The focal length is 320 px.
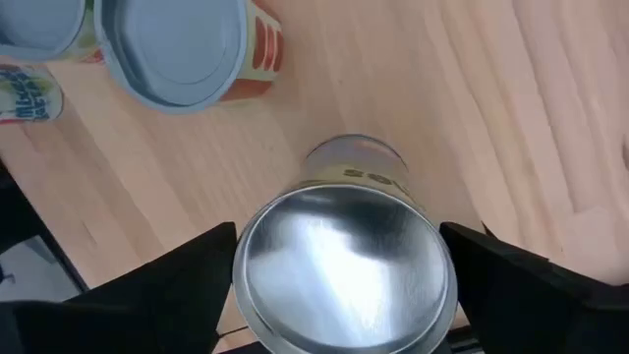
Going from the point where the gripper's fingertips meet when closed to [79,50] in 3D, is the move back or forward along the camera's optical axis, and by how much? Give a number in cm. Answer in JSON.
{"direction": "forward", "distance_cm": 2.6}

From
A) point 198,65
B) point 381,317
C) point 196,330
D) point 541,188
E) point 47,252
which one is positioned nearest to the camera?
point 196,330

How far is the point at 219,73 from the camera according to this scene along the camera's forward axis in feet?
0.418

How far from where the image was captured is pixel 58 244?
0.414m

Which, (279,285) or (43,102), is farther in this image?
(43,102)

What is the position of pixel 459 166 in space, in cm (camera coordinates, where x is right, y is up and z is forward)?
(14.3, 1.3, 30.8)

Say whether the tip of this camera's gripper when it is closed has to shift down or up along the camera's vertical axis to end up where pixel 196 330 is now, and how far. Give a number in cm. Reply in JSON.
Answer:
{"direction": "down", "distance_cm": 1.9}

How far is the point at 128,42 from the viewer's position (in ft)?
0.426

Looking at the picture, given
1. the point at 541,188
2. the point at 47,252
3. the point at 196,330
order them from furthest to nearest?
the point at 47,252, the point at 541,188, the point at 196,330

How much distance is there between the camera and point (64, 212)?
0.400 m

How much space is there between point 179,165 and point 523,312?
350 mm

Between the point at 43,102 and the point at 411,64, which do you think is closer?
the point at 411,64

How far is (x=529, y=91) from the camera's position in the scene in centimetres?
28.3

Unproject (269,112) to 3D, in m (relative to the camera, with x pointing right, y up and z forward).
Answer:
(-0.043, 0.068, 0.325)

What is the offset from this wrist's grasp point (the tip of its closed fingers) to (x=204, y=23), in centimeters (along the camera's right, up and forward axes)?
(-5.3, 8.0, 1.5)

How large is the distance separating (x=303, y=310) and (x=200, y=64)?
0.334ft

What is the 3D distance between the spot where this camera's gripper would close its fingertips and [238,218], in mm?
269

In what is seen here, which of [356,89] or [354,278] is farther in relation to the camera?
[356,89]

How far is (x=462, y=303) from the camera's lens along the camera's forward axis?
0.310 ft

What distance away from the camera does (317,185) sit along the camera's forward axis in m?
0.094

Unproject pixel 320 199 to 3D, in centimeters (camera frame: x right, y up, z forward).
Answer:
(0.3, -0.6, 9.7)

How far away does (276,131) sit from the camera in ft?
1.078

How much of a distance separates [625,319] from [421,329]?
54 mm

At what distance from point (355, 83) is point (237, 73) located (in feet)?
0.648

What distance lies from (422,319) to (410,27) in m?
0.267

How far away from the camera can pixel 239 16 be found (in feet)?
0.394

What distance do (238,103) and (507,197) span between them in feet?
0.931
